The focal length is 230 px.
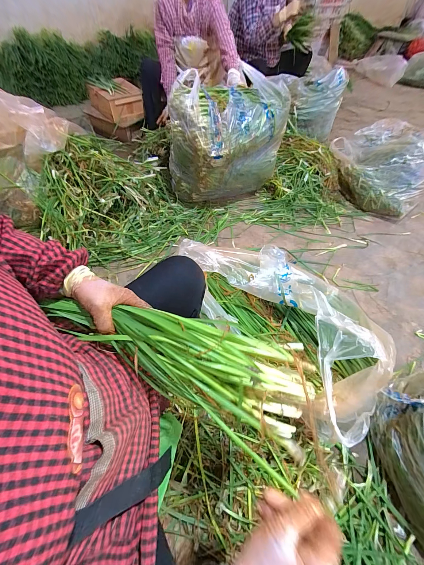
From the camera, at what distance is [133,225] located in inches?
44.96

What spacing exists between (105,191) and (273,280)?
881 mm

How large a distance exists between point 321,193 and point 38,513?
64.45 inches

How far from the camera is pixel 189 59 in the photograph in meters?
1.386

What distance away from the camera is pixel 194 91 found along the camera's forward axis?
97.8 cm

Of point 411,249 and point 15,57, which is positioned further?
point 15,57

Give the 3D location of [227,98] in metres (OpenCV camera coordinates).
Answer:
(0.065, -0.756, 0.957)

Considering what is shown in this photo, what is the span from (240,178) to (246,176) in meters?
0.041

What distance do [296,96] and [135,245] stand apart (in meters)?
1.422

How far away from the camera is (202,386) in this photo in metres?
0.329

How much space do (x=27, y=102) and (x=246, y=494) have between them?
5.591 feet

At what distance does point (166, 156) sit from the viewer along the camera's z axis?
4.838ft

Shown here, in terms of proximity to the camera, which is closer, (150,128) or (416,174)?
(416,174)

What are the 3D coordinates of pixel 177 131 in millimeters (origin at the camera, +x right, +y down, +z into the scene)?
(-146, -649, 998)

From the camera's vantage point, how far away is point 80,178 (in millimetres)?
1060

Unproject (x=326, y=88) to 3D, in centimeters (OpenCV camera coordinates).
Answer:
(76.1, -128.9, 154.2)

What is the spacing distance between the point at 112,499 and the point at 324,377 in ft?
1.363

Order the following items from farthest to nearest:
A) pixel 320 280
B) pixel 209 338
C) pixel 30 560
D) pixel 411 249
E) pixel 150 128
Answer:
pixel 150 128 > pixel 411 249 > pixel 320 280 > pixel 209 338 > pixel 30 560

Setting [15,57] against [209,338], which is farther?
[15,57]

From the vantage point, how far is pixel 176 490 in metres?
0.606

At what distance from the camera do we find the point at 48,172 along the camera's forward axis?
1.005 metres

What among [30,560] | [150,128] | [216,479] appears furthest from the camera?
[150,128]

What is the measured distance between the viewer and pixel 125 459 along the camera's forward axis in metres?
0.316
